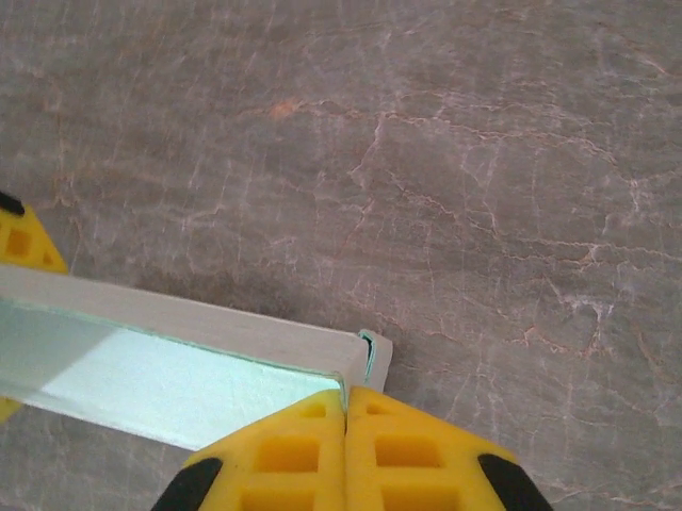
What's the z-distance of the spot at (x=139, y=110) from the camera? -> 11 in
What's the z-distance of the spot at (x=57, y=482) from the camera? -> 9 in
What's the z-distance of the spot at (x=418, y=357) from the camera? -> 9 in
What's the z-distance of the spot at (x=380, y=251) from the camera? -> 9 in
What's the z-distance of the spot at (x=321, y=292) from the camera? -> 9 in
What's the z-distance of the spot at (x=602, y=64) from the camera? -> 10 in
